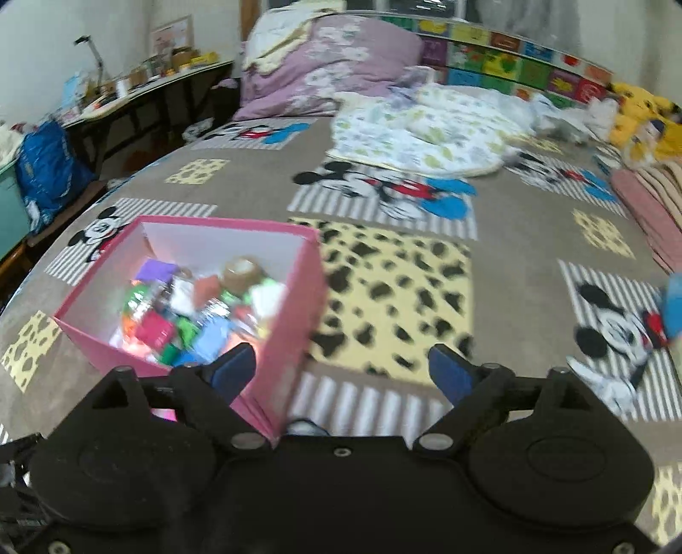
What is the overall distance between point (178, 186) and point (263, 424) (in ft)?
2.11

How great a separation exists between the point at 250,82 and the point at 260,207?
0.85 meters

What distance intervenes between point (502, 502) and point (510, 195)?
71.0cm

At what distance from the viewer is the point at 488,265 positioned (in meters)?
0.45

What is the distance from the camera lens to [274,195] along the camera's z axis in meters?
0.62

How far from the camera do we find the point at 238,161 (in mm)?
764

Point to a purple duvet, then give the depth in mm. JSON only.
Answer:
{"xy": [328, 64], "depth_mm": 954}

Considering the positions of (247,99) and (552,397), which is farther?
(247,99)

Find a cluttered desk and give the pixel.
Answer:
(141, 85)

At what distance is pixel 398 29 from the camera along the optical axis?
1041mm

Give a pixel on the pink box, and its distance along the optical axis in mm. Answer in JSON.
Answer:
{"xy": [305, 298], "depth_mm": 332}

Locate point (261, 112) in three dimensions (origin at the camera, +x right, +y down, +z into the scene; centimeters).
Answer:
(-30.4, -60.7, 104.6)

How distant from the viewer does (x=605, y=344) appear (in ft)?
1.09

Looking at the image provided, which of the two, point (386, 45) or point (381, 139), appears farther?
point (386, 45)

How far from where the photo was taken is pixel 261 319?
333mm

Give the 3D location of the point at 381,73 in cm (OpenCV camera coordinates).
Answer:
(14.3, -74.1, 99.2)

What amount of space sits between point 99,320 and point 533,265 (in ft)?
2.16

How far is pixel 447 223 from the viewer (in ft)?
1.75

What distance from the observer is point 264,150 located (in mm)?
809

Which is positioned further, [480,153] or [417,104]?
[417,104]
